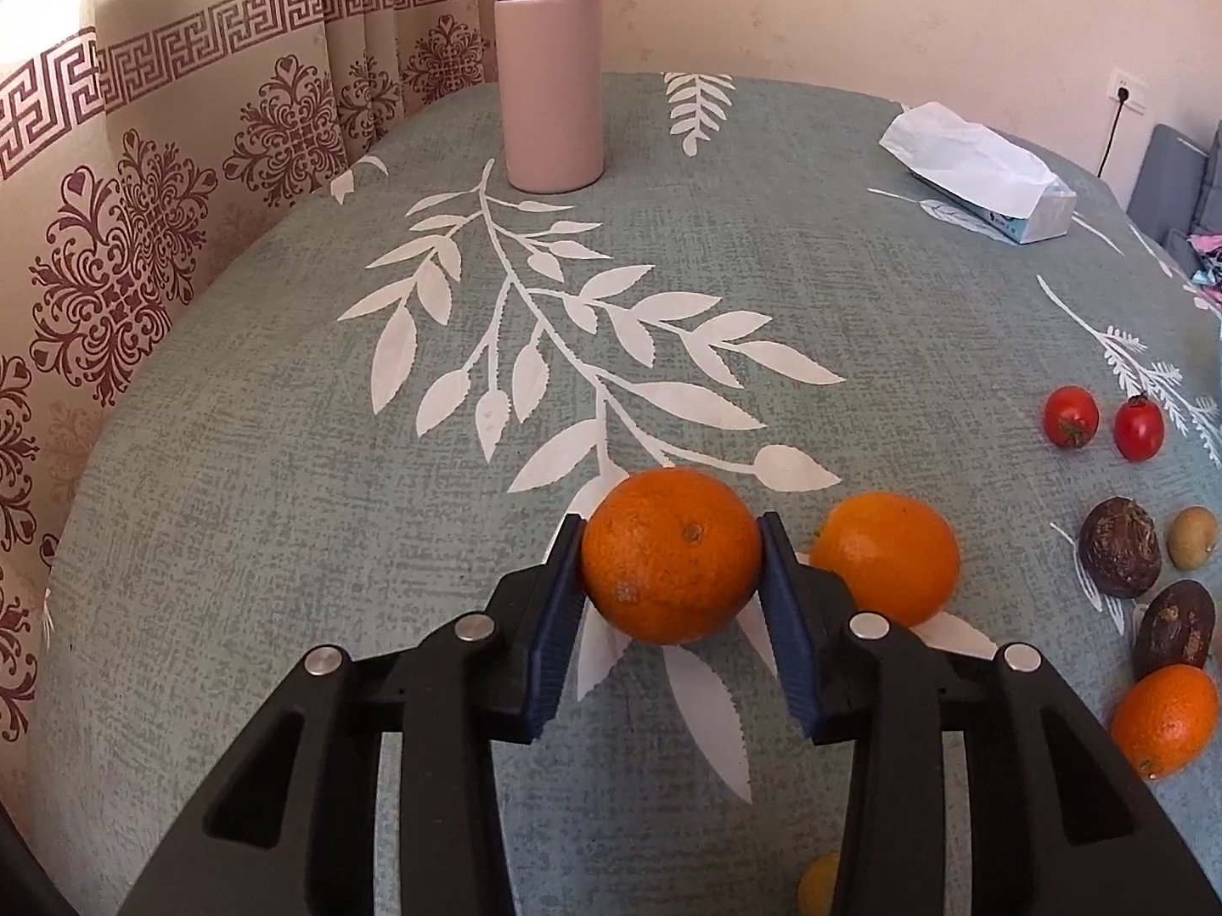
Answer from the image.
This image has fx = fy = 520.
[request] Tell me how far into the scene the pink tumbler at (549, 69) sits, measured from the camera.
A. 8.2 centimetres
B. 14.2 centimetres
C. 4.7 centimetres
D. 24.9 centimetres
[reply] D
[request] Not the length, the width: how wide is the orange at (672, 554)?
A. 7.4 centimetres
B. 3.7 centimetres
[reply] B
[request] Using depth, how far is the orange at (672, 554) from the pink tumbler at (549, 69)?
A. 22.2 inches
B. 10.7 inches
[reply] B
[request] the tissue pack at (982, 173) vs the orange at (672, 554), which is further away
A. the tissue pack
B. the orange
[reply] A
